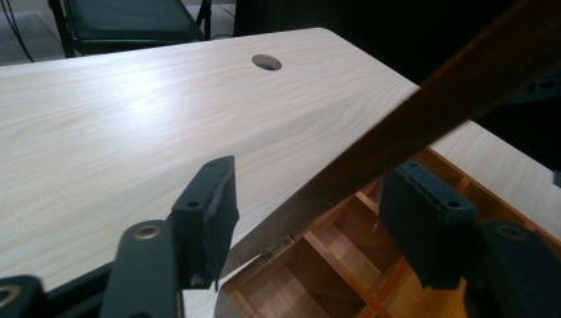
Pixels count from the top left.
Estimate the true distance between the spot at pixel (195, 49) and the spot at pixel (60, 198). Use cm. 28.6
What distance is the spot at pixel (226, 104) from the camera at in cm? 35.6
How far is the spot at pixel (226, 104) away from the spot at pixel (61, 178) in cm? 18.7
